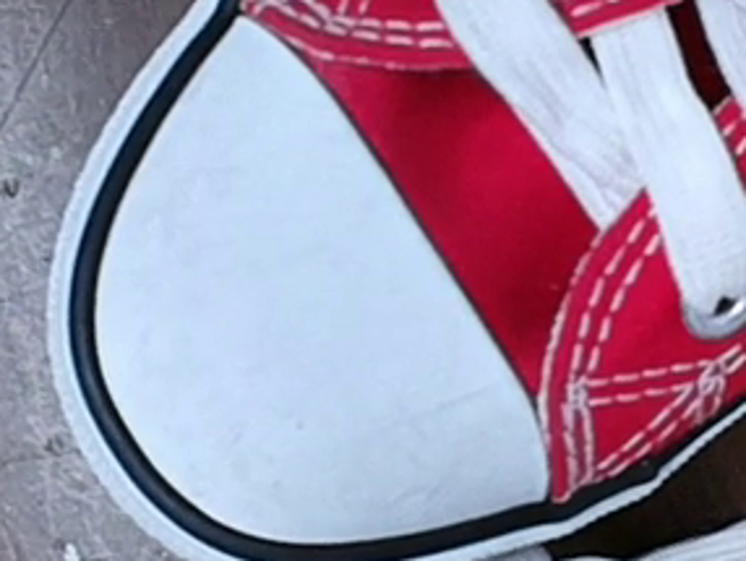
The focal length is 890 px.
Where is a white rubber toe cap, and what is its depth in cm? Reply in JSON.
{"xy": [303, 371], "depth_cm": 8.9}
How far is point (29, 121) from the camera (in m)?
0.13
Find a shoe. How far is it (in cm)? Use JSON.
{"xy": [499, 176], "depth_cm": 9.3}
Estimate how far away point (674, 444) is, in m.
0.10
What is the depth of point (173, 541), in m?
0.09
